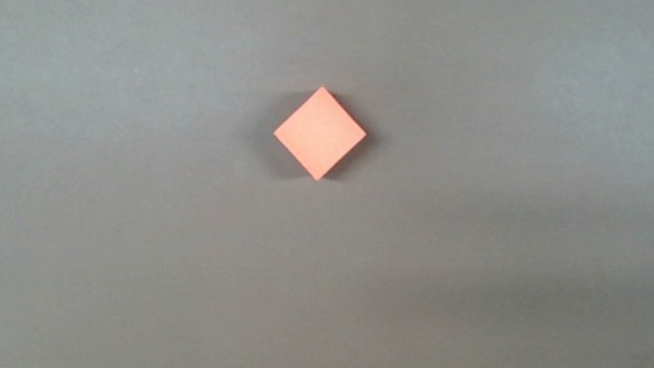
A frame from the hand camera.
Please work out how wide the orange block is.
A) 103 millimetres
B) 61 millimetres
C) 173 millimetres
D) 36 millimetres
B) 61 millimetres
Distance of the orange block from the lens?
A) 368 millimetres
B) 553 millimetres
B) 553 millimetres
